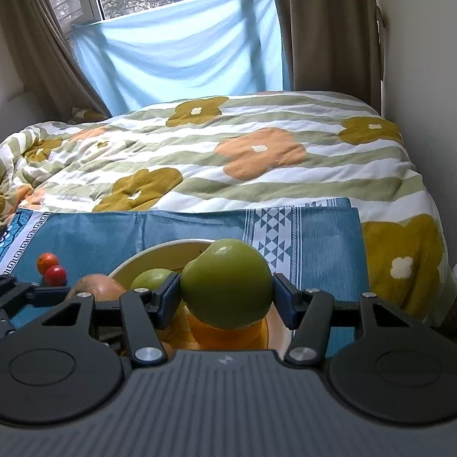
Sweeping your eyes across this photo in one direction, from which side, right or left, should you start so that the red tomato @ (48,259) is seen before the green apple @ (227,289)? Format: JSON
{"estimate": "left"}

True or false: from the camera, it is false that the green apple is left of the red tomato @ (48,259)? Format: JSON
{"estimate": "true"}

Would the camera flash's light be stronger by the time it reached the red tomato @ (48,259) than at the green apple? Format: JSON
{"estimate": "no"}

